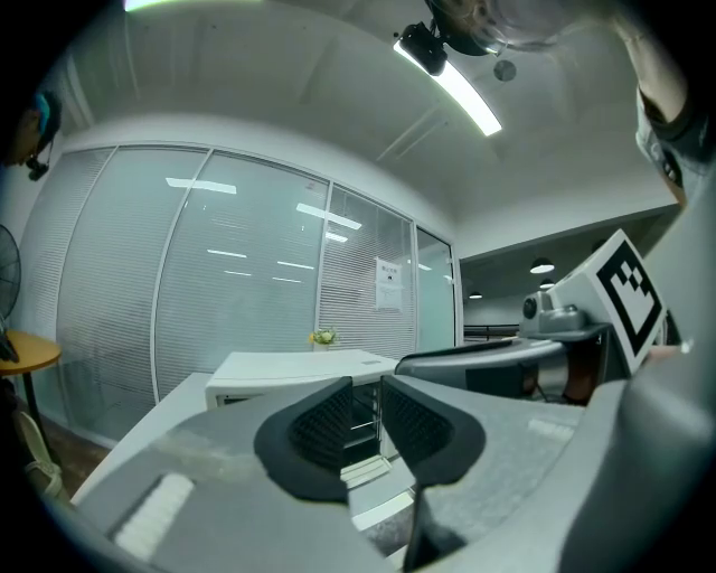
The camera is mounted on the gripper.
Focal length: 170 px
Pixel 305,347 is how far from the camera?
The depth is 113 centimeters.
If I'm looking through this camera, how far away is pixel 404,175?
It's about 205 centimeters away.
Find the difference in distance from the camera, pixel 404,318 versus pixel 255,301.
Looks like 66 centimeters.
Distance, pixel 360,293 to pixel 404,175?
Around 184 centimeters.
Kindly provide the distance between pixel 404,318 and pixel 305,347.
~99 centimeters
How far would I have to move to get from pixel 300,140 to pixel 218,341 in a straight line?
192 centimeters
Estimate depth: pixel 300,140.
It's about 132 centimeters away.
